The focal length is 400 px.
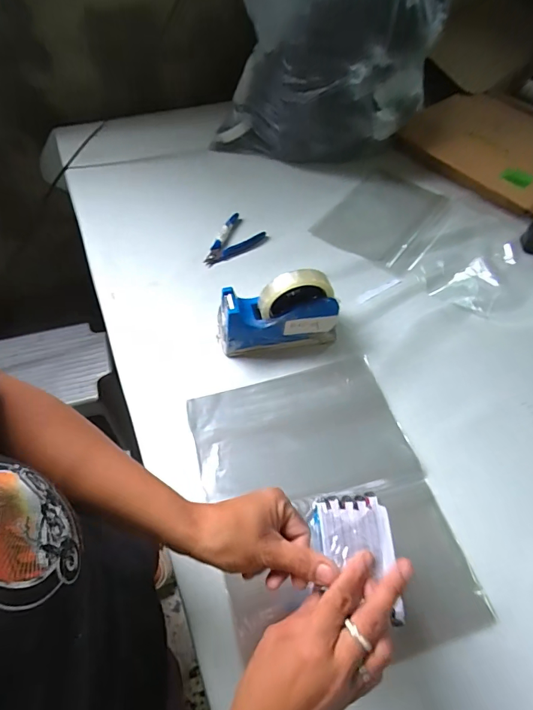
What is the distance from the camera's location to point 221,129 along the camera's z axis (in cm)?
79.2

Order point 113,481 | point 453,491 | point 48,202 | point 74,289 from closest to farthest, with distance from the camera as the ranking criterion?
point 113,481
point 453,491
point 48,202
point 74,289

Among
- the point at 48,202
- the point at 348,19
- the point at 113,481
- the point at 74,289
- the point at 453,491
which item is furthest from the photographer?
the point at 74,289

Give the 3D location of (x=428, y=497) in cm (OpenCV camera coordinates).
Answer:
(18.9, 16.6, 46.4)

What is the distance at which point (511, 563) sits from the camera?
1.439ft

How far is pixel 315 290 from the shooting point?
51.6cm

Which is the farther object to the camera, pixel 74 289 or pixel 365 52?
pixel 74 289

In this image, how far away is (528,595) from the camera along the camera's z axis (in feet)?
1.382

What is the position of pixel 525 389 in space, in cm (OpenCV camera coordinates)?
(36.0, 4.8, 55.4)

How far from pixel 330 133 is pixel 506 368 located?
48.9 centimetres

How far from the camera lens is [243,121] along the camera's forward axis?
0.761m

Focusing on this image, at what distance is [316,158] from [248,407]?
1.698ft

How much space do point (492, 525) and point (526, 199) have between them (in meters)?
0.561

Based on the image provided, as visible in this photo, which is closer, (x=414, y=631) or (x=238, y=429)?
(x=414, y=631)

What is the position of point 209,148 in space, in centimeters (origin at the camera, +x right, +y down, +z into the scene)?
(-11.4, -41.4, 79.8)

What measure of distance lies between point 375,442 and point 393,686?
237 mm

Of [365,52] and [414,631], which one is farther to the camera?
[365,52]

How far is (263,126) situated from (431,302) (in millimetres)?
446

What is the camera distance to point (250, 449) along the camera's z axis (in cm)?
48.4

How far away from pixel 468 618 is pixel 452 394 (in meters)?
0.263

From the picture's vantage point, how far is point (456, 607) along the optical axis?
409 millimetres

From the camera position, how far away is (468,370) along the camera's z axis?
571 mm

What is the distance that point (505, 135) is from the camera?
78.4cm
